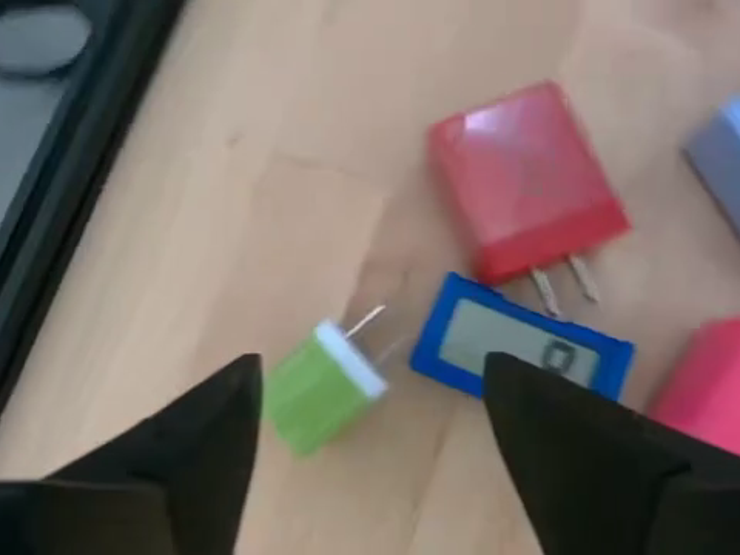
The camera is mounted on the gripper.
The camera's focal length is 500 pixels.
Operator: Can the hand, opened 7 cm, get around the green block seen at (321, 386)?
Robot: Yes.
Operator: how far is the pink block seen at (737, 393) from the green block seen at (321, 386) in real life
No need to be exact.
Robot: 11 cm.
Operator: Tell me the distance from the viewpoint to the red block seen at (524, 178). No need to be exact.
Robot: 15 cm.
